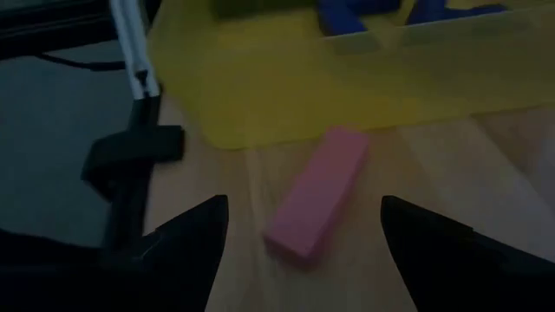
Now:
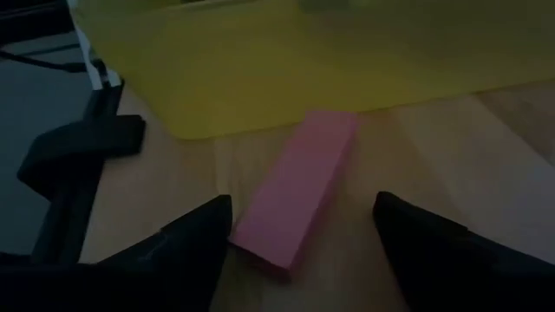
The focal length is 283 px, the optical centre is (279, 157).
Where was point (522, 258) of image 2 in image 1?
on the gripper
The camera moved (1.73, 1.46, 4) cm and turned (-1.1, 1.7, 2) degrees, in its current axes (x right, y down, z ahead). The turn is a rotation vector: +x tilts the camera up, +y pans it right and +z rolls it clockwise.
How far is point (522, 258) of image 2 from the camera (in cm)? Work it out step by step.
In image 1: it moves with the camera, so can't triangulate
Estimated depth ≈ 6.1 cm
